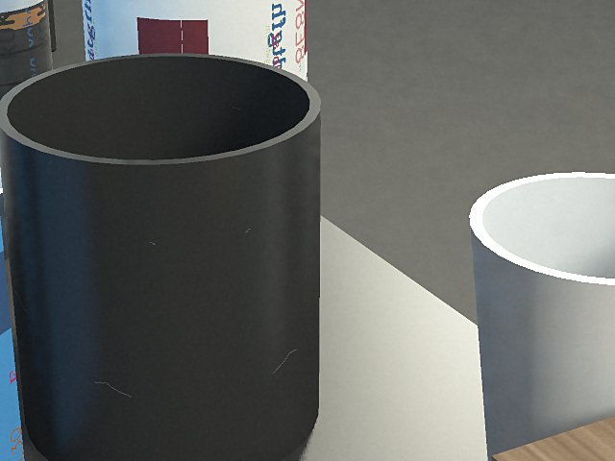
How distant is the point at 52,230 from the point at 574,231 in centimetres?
13.7

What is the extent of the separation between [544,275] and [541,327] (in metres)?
0.015

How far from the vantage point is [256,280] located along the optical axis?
36.9 cm

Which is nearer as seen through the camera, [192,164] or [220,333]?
[192,164]

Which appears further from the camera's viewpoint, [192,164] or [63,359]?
[63,359]

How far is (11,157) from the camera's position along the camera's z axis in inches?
14.39

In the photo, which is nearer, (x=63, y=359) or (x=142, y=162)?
(x=142, y=162)

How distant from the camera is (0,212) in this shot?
0.466 meters

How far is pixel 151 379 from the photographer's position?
0.371 m

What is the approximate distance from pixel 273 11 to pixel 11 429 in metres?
0.160

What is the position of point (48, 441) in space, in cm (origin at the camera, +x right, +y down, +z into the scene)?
(-7.2, 5.9, 39.6)

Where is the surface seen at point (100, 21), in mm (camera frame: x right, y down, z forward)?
(-67, -68, 461)

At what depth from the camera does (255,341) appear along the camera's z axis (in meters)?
0.377

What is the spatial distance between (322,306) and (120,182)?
0.149 m

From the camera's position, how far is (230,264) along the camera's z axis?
363mm

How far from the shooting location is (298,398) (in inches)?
15.70

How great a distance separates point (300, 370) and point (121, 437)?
0.053 metres

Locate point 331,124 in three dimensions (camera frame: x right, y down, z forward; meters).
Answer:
(0.039, -0.176, 2.356)

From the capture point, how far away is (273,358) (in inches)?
15.09

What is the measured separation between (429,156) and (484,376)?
6.178 ft

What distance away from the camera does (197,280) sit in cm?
36.1
